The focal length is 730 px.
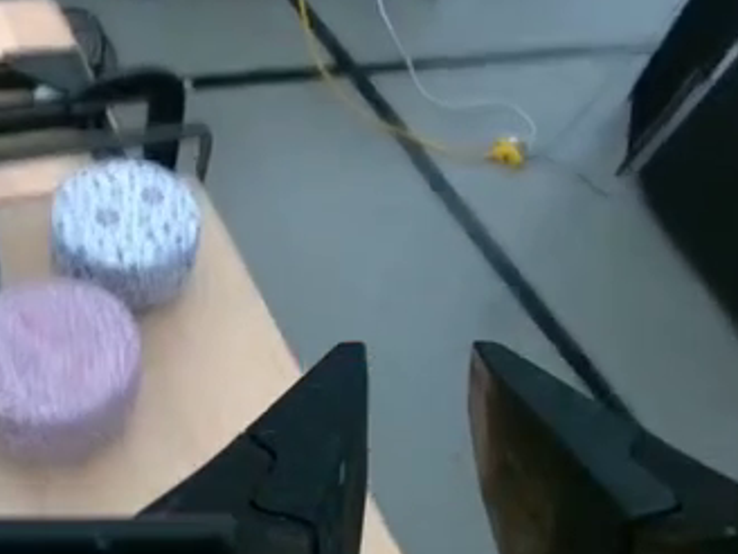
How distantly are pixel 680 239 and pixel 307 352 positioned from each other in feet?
4.060

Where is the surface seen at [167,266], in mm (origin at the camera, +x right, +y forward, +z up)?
(-82, 294, 4)

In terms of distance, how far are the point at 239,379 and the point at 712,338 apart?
189.8 cm

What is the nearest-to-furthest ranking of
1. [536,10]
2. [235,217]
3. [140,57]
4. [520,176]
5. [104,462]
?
[104,462] → [235,217] → [140,57] → [520,176] → [536,10]

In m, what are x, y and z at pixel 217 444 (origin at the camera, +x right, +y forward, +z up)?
(-0.060, 0.288, -0.066)

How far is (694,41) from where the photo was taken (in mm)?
2256

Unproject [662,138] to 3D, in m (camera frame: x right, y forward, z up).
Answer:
(0.887, 2.212, 0.420)

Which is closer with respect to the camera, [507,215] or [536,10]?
[507,215]

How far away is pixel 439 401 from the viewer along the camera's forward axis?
156.1 centimetres

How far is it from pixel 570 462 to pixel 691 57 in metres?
2.485

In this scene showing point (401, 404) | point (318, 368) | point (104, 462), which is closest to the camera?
point (318, 368)

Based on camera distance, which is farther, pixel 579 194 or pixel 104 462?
pixel 579 194

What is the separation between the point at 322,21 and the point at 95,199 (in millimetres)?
2226

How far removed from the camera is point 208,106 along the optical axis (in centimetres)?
192.8

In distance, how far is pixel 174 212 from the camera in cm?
30.4

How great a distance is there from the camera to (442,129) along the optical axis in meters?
2.182

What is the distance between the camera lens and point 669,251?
2134mm

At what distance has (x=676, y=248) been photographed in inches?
84.84

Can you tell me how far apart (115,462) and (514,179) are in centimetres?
196.8

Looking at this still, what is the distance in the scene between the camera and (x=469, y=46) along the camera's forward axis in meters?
2.544

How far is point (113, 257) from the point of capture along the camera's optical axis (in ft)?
0.923

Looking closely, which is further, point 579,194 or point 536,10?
point 536,10

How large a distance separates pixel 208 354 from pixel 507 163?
1.957m
